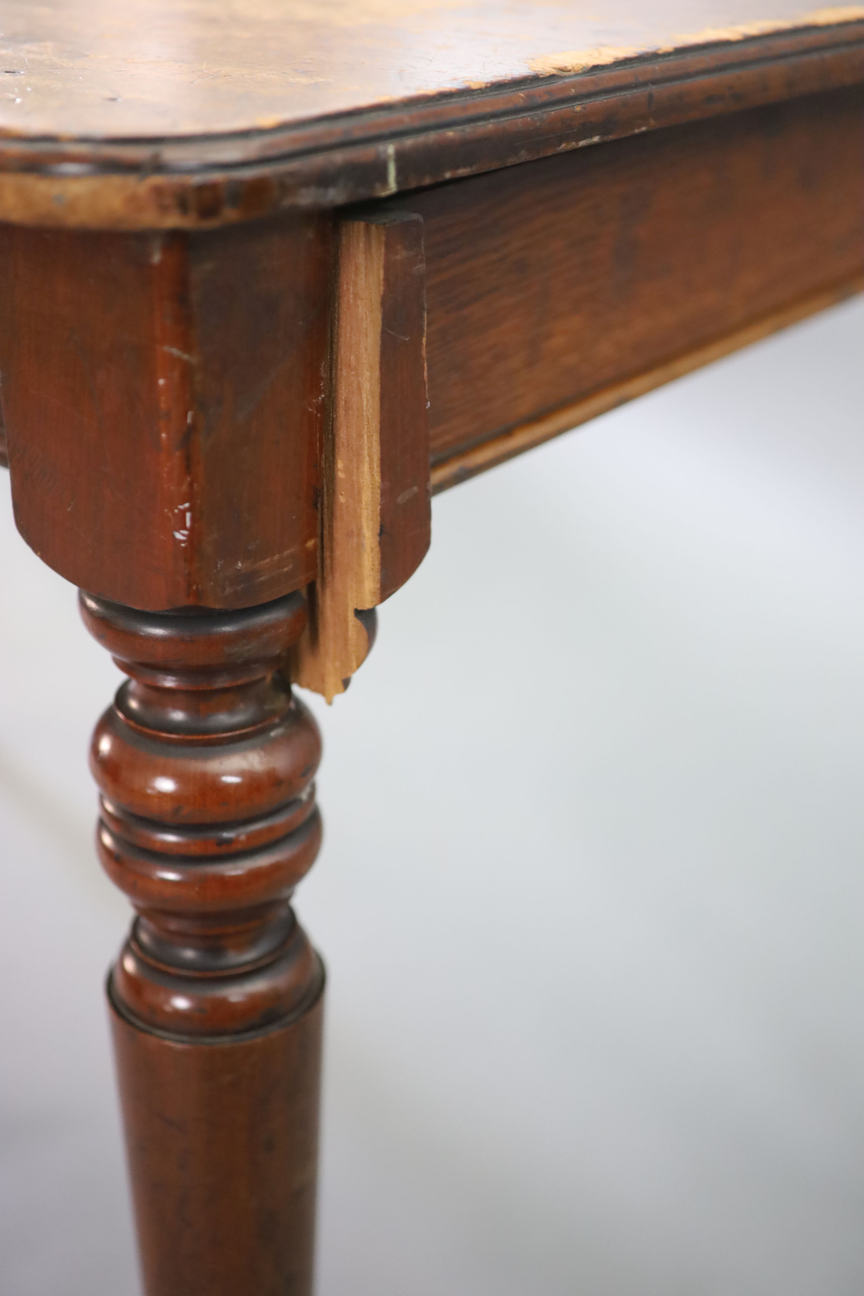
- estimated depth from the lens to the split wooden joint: 29 inches
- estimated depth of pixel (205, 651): 30 inches
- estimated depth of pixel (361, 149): 26 inches
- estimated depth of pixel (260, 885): 32 inches
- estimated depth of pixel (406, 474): 30 inches
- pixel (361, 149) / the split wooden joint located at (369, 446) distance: 4 inches
